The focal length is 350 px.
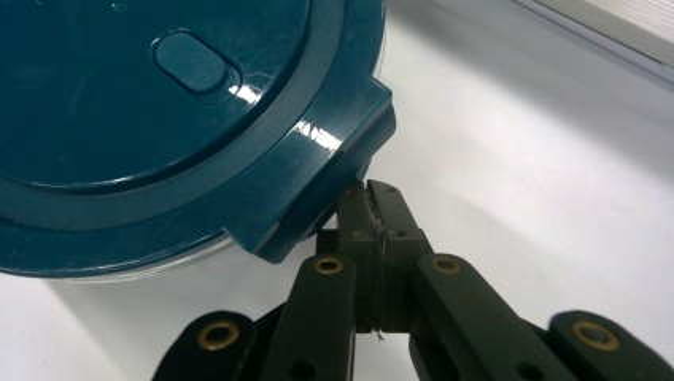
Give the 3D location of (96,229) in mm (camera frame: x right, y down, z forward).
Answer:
(-56, 9, 81)

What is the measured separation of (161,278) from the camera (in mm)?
147

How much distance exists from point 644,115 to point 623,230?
5.5cm

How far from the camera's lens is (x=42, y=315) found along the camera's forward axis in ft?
0.483

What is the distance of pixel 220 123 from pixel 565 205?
140 millimetres

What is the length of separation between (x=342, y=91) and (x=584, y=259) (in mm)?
121

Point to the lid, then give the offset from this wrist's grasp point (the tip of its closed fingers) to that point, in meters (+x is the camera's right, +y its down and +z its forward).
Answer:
(191, 61), offset (-0.046, -0.042, -0.024)

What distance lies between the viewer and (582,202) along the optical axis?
14.3 centimetres

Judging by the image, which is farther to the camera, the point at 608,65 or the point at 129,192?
the point at 608,65

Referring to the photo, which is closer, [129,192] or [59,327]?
[129,192]

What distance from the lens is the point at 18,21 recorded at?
9.7 centimetres

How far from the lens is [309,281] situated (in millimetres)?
67

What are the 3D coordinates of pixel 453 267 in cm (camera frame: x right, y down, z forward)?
(2.5, 1.6, 7.2)

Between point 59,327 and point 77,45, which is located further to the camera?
point 59,327

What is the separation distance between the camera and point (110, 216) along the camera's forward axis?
0.082 meters

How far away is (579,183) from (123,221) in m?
0.167

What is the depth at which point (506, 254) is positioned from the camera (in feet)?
0.458

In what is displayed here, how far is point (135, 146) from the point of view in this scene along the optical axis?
84mm
